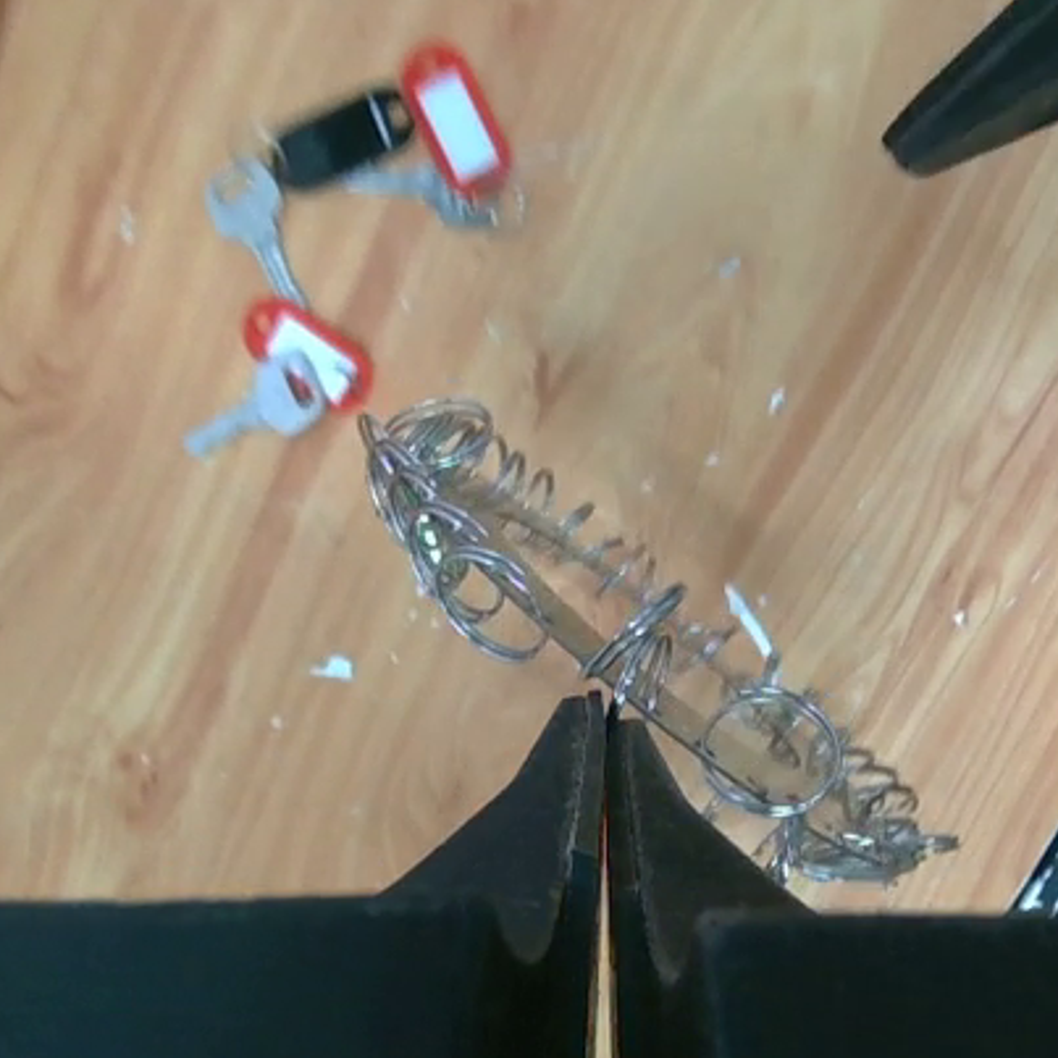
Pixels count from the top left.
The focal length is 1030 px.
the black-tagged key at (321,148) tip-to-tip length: 0.047 m
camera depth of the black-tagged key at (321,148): 0.316 m
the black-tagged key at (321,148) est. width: 0.019 m
